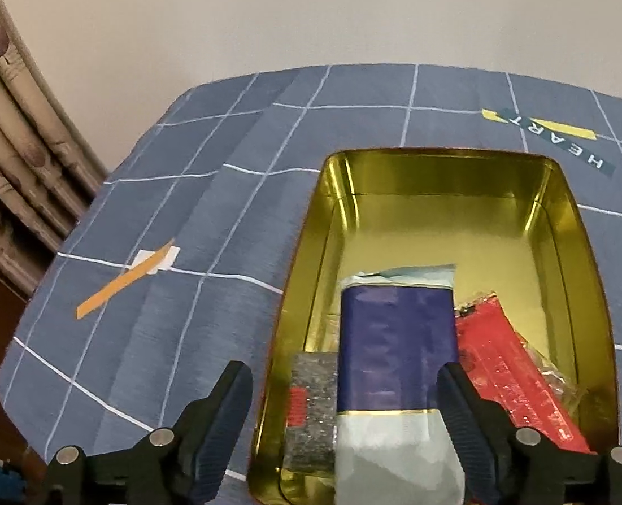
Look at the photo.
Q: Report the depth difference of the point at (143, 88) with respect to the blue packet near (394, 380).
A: The gap is 47.2 centimeters.
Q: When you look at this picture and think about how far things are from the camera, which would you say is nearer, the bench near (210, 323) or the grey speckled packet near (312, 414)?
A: The closer one is the grey speckled packet.
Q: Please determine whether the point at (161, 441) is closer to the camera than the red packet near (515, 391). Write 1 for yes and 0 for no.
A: 1
